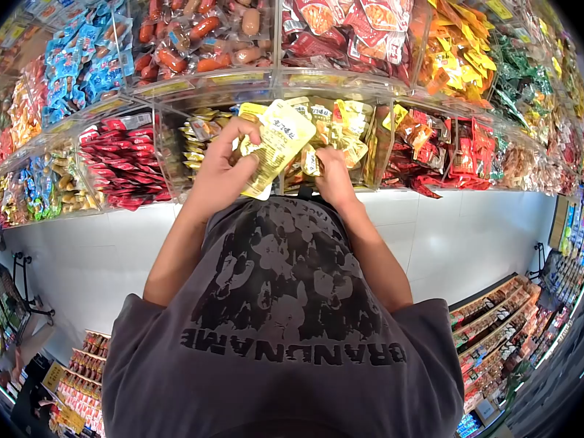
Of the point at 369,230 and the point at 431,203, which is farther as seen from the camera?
the point at 431,203

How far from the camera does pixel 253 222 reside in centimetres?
33.3

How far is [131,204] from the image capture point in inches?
17.46

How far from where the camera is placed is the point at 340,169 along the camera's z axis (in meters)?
0.427

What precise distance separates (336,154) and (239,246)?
0.942 ft

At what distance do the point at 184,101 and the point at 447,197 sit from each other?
2.127m

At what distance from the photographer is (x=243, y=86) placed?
1.170ft

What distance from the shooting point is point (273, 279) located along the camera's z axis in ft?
0.848

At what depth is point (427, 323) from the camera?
25.5 centimetres

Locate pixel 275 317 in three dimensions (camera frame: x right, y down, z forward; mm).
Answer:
(-16, 101, 212)

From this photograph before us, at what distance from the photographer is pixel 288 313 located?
220 mm

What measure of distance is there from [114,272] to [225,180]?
1.944 m

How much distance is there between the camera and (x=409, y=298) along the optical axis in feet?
1.171

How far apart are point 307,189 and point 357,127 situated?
0.644 feet

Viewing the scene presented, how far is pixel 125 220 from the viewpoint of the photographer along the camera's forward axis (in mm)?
1322

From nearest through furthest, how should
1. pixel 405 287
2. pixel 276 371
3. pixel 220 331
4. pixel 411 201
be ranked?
pixel 276 371 → pixel 220 331 → pixel 405 287 → pixel 411 201

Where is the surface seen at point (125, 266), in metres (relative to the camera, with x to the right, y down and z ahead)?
(-1.379, 0.396, 1.452)

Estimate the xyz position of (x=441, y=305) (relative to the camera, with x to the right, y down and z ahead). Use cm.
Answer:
(23.4, 13.4, 27.0)

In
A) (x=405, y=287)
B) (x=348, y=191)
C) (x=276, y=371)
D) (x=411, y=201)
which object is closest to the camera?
(x=276, y=371)

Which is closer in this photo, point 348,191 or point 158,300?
point 158,300

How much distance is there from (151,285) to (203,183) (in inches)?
7.37

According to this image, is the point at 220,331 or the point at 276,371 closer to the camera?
the point at 276,371

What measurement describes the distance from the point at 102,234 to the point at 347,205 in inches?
72.78
